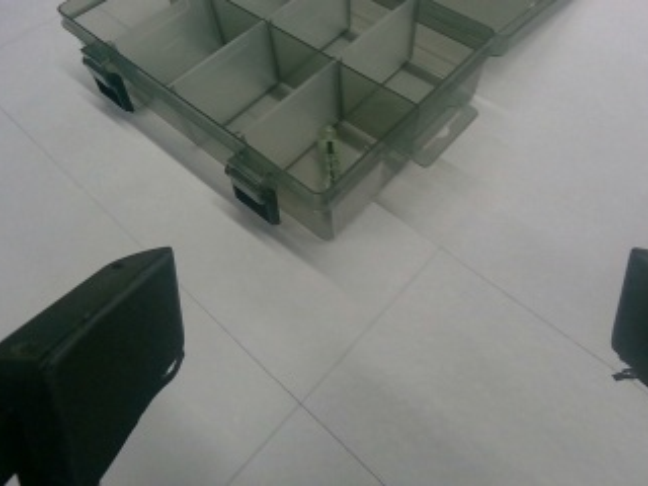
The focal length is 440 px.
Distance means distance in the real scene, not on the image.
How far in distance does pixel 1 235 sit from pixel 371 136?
0.624ft

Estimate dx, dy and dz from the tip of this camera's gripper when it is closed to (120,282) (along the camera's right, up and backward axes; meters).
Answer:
(-0.050, 0.000, 0.036)

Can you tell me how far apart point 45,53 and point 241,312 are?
227 mm

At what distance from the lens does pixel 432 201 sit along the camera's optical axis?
21.3 cm

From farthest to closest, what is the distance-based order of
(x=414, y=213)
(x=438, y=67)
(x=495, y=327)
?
(x=438, y=67)
(x=414, y=213)
(x=495, y=327)

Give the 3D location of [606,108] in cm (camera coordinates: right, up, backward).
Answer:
(15.6, 7.5, -23.2)

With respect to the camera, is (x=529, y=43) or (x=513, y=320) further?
(x=529, y=43)

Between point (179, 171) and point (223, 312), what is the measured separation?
8.5 centimetres

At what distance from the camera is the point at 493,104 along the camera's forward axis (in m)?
0.24

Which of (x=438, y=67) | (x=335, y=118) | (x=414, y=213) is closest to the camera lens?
(x=414, y=213)

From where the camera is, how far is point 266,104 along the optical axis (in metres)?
0.25

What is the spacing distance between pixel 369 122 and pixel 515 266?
100mm

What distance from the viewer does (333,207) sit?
0.18 metres

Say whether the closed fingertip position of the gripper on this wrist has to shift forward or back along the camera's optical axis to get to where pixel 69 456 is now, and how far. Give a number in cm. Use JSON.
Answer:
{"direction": "back", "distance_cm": 5.0}

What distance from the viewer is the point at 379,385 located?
0.573 feet

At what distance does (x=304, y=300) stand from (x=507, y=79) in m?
0.17

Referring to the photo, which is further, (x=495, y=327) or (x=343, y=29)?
(x=343, y=29)

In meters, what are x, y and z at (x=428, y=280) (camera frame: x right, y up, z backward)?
(0.047, -0.017, -0.194)

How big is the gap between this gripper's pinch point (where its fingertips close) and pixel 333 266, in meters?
0.09

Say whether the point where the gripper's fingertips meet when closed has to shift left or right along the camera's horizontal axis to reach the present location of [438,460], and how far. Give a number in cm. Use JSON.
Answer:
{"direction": "right", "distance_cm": 2.6}

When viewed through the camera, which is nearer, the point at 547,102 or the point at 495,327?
the point at 495,327

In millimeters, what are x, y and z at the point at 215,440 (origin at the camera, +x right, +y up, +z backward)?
(-41, -76, -171)

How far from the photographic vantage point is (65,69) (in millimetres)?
282

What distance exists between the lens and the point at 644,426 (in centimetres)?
15.8

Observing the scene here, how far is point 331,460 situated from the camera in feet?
0.54

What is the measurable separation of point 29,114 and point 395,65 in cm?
21.3

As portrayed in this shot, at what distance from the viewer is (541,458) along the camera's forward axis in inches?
6.18
